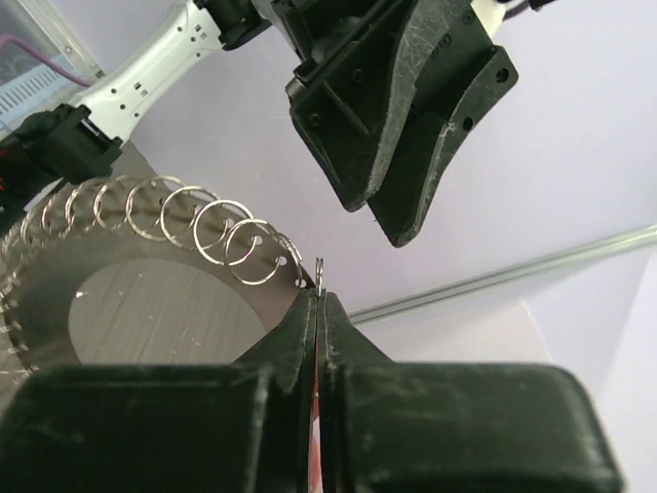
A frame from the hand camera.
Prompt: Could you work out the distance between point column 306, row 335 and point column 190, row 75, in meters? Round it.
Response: ~0.74m

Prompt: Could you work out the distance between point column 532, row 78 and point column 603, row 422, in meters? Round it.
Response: ~0.62m

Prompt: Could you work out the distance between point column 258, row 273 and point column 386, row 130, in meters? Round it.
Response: ~0.08m

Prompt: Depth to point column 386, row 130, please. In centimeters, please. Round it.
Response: ~16cm

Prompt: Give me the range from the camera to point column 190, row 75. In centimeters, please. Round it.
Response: ~72cm

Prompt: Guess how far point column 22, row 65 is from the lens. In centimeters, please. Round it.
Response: ~57cm

